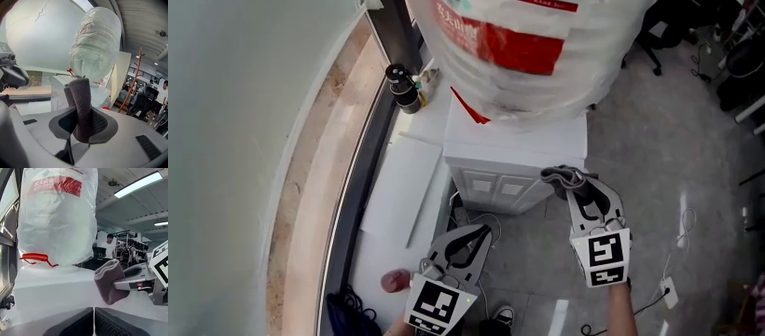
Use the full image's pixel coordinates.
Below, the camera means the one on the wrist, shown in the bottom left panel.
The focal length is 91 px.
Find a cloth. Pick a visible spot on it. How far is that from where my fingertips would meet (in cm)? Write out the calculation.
Where the fingertips would meet: at (99, 304), depth ≈ 11.0 cm
Cloth: at (110, 281), depth ≈ 24.3 cm
Forward = object depth - fingertip depth = 24.3 - 11.0 = 13.3 cm
Right of the fingertips ≈ 4.0 cm
Down from the fingertips ≈ 0.0 cm
Straight-line distance = √(forward² + right² + down²) = √(13.3² + 4.0² + 0.0²) = 13.9 cm
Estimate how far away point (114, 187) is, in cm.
206.4
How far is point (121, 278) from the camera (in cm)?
24.3
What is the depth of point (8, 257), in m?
1.091
